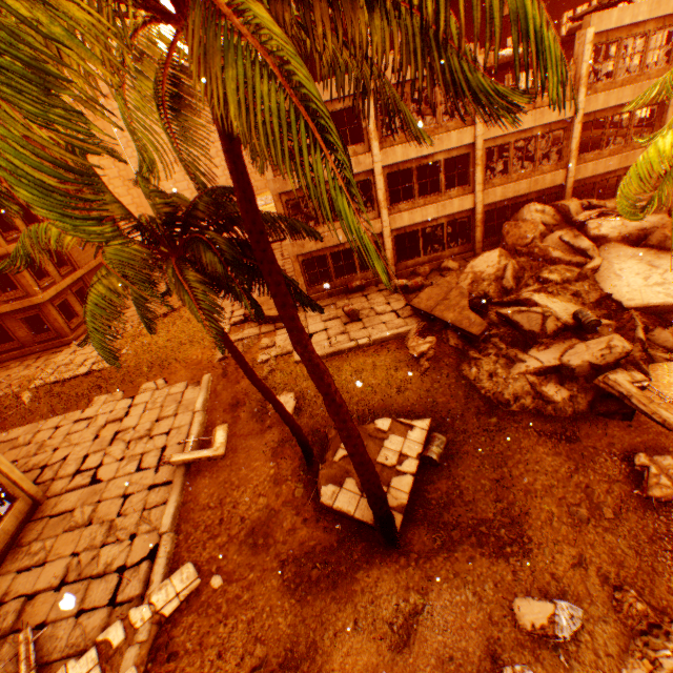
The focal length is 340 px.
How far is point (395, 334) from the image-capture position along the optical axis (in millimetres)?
14125

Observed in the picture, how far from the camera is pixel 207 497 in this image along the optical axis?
408 inches

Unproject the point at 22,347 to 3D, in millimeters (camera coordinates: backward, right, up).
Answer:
(-22609, -21090, -742)

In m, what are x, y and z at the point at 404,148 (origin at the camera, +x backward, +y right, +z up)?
(-15.62, 3.15, 8.71)

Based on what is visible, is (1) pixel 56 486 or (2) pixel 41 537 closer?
(2) pixel 41 537

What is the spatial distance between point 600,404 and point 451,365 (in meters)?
4.51

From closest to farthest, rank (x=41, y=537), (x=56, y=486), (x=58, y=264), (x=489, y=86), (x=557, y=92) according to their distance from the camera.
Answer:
(x=557, y=92) < (x=489, y=86) < (x=41, y=537) < (x=56, y=486) < (x=58, y=264)

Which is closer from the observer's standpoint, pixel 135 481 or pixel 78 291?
pixel 135 481

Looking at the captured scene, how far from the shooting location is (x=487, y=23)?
3.14 m

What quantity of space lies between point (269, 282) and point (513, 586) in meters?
7.52

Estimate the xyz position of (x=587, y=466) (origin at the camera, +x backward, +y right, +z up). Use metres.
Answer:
(-8.43, 6.28, -3.25)

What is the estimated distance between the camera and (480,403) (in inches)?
447

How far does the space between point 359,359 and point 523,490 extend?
7.03 meters

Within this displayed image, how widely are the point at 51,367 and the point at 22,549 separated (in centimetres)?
1314

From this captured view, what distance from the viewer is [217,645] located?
7.16 metres

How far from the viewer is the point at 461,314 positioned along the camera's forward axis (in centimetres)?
1313

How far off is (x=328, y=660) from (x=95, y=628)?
18.8ft

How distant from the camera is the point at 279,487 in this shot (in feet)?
32.0

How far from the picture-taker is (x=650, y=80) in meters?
16.0

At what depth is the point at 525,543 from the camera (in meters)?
7.30

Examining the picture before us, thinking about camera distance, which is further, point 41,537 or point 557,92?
point 41,537

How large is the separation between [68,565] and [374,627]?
8682 mm

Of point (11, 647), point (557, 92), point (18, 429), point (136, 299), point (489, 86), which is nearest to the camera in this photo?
point (557, 92)
